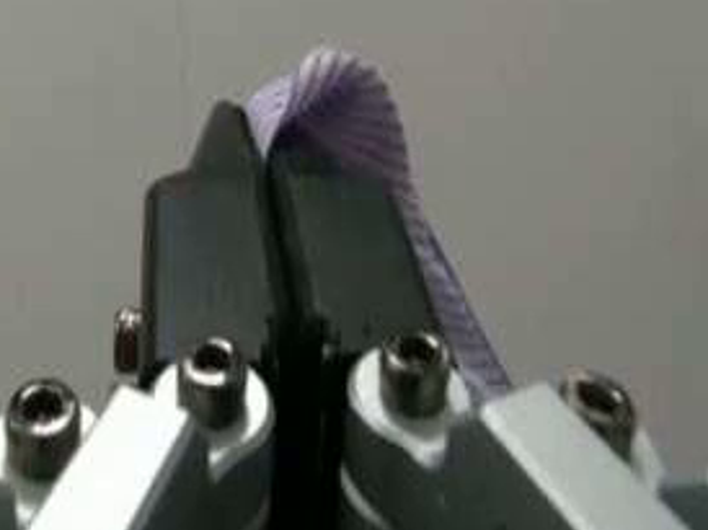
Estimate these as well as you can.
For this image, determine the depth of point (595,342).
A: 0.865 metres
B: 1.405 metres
A: 0.865 metres

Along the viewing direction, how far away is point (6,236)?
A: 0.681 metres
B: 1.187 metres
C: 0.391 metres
A: 0.681 metres

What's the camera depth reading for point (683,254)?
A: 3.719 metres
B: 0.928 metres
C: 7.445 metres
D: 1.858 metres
B: 0.928 metres

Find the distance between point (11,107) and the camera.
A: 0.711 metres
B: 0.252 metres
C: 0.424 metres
A: 0.711 metres

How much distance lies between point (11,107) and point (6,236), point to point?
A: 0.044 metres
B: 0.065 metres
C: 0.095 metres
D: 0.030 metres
C: 0.095 metres

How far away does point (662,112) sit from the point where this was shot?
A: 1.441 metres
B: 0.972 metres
B: 0.972 metres

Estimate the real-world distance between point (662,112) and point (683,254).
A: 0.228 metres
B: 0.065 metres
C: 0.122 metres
C: 0.122 metres

